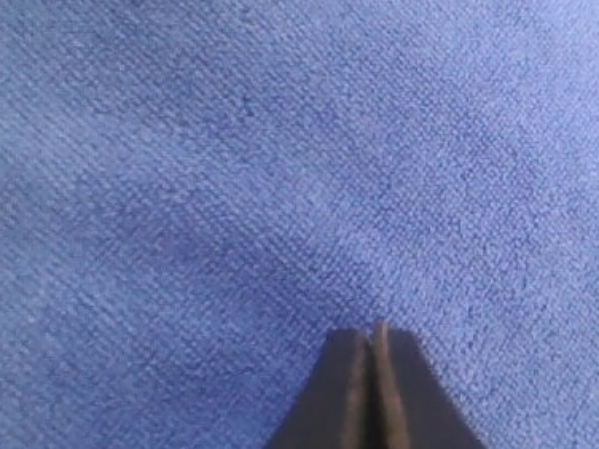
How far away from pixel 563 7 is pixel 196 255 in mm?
84

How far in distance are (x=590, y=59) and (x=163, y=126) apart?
8.2 centimetres

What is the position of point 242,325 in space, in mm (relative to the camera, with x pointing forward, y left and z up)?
(121, 8, -15)

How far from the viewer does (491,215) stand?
0.446ft

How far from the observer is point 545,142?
141mm

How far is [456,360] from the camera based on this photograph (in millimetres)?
131

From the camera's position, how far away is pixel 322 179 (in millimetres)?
128

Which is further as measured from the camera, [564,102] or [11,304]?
[564,102]

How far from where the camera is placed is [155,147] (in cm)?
11.9

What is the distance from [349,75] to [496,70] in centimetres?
2.9

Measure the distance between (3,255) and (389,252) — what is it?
58mm

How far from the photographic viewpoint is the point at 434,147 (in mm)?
134

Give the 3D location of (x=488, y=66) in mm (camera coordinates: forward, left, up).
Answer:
(139, -34, 29)

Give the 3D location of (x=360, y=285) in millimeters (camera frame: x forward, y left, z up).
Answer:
(127, -10, -10)

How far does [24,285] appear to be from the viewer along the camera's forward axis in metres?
0.11

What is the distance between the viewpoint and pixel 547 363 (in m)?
0.14

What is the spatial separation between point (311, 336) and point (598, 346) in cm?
5.4

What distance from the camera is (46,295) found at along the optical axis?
11.3 cm

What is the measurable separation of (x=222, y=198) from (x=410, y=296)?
0.115ft
